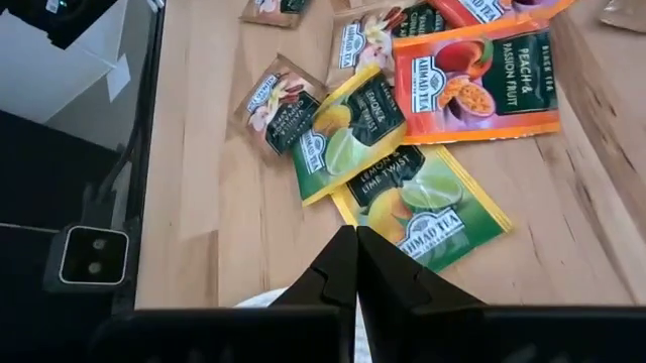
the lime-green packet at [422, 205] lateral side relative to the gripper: right
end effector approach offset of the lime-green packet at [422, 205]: 5.0 cm
